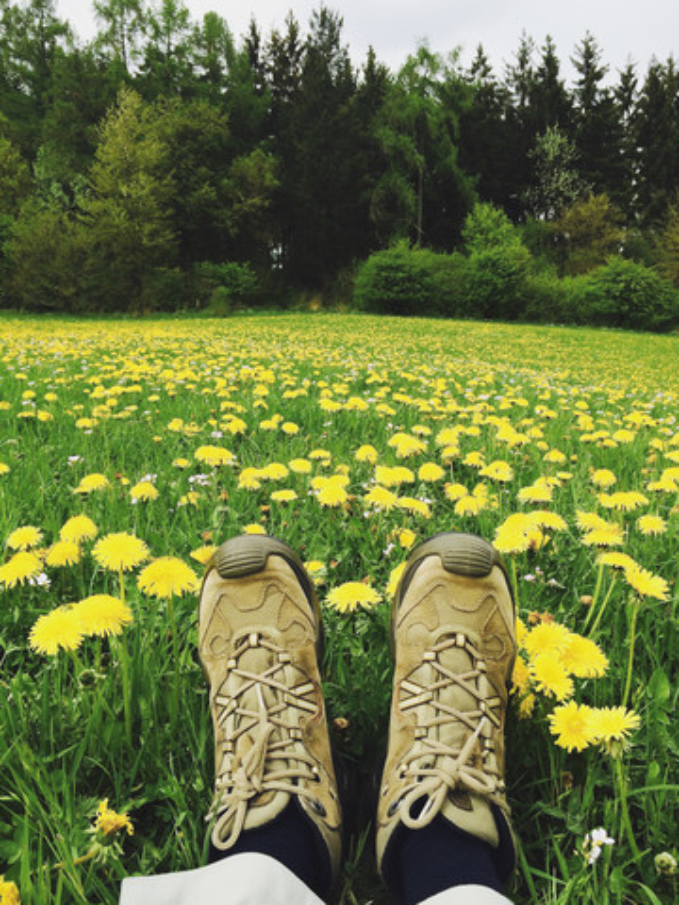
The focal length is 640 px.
The estimated width of the tan hiking boot near (266,691) is 0.094 meters.
Along its longest axis, the tan hiking boot near (266,691) measures 0.295 meters.
The camera is separated from the boot lace near (259,740) by 0.505 meters.
